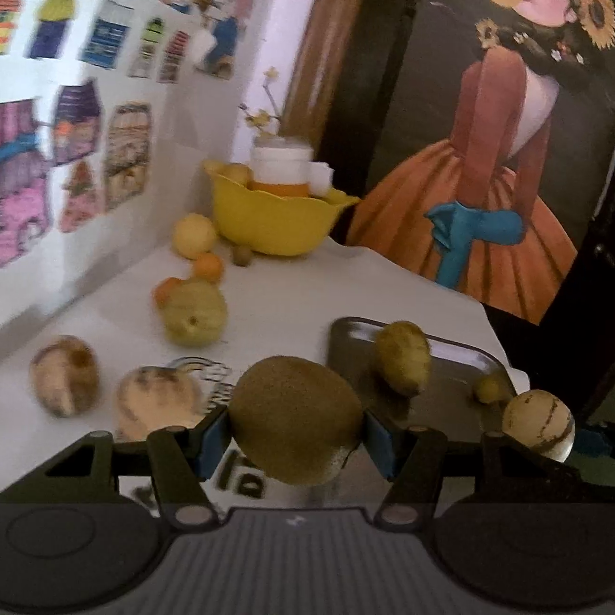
If the only one of the brown kiwi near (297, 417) and the pale yellow round fruit near (194, 233) left unmoved is the one nearest the lens, is the brown kiwi left unmoved?
a: yes b: no

a

Which way do you tap the pale yellow round fruit near (194, 233), right or left in this view, to open the gap between it and the brown kiwi?
a: left b: right

a

Would it be false to say the pale yellow round fruit near (194, 233) is to the right of the brown kiwi from the camera's view?
a: yes b: no

a

A curtain is lowered over the photo from its top edge. Which of the brown kiwi or the pale yellow round fruit near (194, 233) gets covered first?
a: the pale yellow round fruit b: the brown kiwi

a

